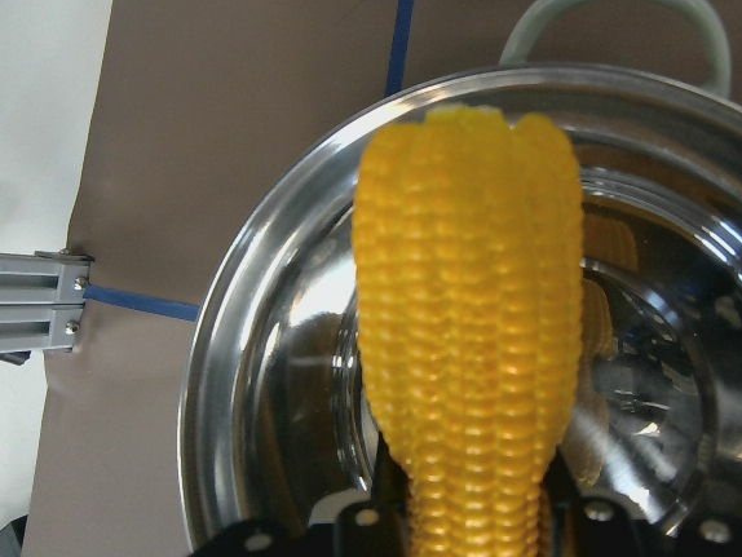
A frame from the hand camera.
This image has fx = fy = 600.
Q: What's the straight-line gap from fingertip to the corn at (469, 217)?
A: approximately 7.8 centimetres
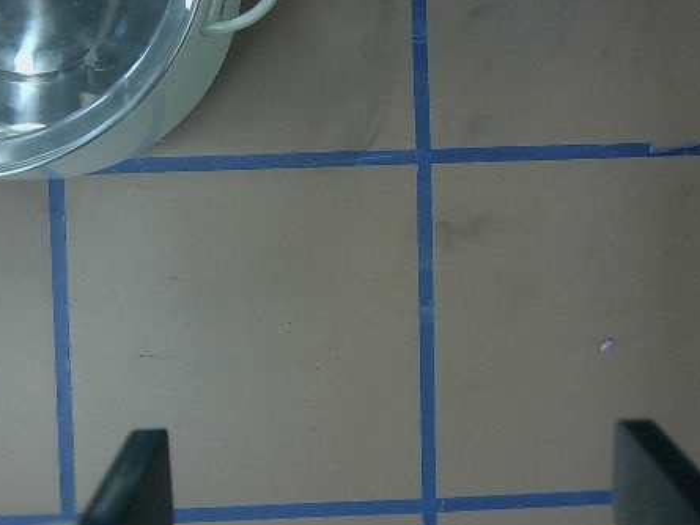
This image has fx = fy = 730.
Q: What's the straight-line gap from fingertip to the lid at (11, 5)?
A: approximately 31.6 centimetres
